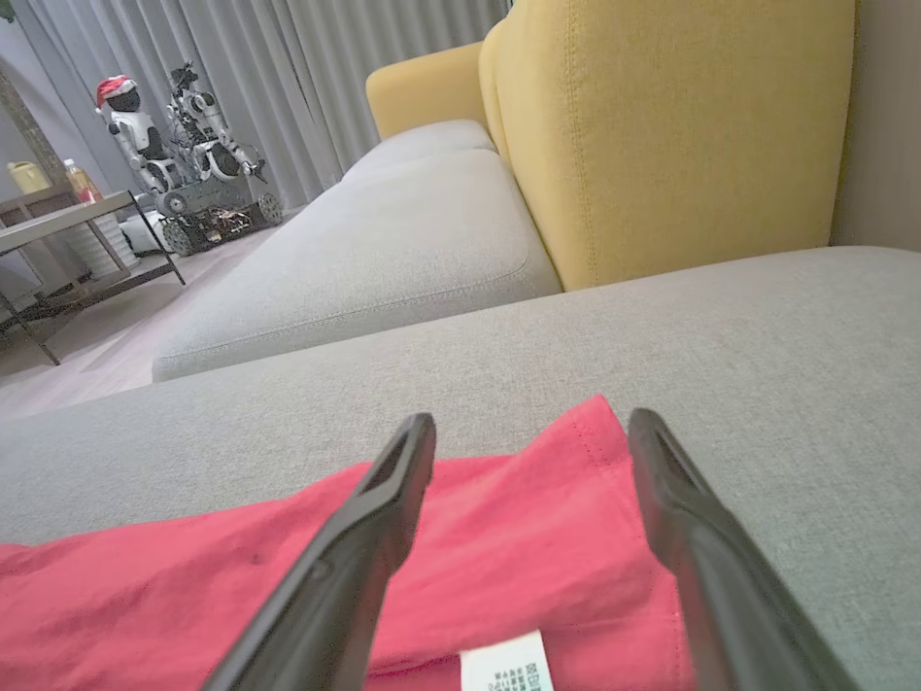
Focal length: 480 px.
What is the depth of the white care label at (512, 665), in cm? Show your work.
Actual size: about 2.6 cm
Edge pixels: (462, 667), (547, 665)
Size in pixels = sqrt((547 - 462)^2 + (667 - 665)^2) = 85 px
Distance = focal length * actual size / size in pixels = 480 * 2.6 / 85 = 14.7 cm
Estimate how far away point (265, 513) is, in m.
0.210
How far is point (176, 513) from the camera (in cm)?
25.4
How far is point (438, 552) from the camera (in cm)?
18.2
